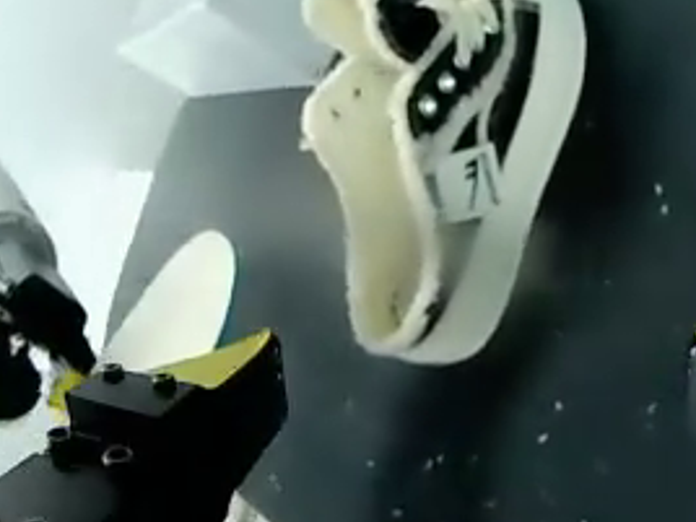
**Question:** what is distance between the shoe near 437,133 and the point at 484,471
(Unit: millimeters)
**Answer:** 172 millimetres

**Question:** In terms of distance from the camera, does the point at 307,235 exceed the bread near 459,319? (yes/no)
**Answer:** I can't tell, because I don't see any bread.

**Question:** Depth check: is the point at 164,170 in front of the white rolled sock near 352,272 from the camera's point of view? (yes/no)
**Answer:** I don't see a white rolled sock.

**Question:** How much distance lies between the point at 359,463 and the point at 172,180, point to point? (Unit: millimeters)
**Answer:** 523 millimetres

